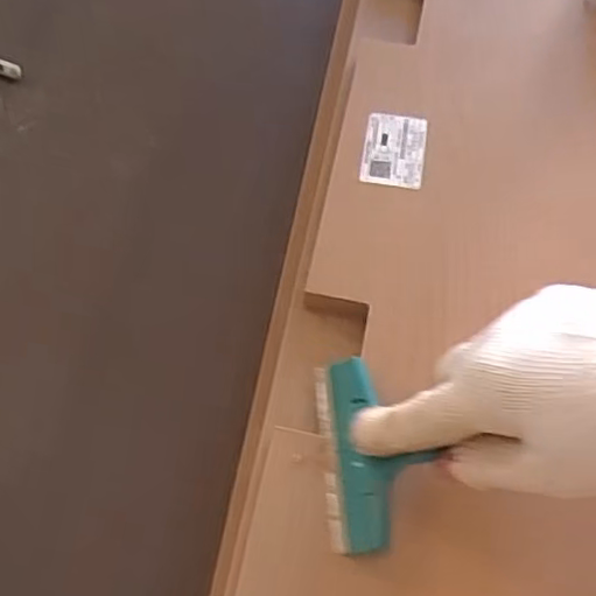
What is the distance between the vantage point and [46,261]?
0.579 m

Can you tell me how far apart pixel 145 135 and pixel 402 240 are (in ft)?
0.923

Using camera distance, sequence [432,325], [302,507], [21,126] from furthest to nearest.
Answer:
[21,126] > [432,325] > [302,507]

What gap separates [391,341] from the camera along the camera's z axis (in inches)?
16.22

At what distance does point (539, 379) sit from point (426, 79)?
290 millimetres

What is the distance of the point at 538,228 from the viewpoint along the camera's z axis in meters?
0.456

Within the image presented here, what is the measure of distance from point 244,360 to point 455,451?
0.288 metres

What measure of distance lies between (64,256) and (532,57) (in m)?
0.397

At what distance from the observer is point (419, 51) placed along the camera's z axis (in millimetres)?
516

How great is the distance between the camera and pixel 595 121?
496 millimetres

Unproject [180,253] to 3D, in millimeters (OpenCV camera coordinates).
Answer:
(-101, -38, 602)

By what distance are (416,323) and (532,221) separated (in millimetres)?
110

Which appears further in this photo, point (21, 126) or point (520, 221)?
point (21, 126)

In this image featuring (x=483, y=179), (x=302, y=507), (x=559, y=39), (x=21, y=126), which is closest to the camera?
(x=302, y=507)

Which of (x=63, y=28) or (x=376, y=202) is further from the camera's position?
(x=63, y=28)

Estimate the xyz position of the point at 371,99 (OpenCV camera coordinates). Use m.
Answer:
(0.052, -0.140, 0.500)

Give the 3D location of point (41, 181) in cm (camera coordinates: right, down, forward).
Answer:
(-21.9, -10.0, 59.7)

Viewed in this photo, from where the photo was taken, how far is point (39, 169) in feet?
1.968

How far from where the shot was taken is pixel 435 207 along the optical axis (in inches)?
17.99

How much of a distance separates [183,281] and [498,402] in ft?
1.187

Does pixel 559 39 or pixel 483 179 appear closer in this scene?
pixel 483 179

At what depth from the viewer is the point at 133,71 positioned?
2.059ft

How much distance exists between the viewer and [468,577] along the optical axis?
1.136ft
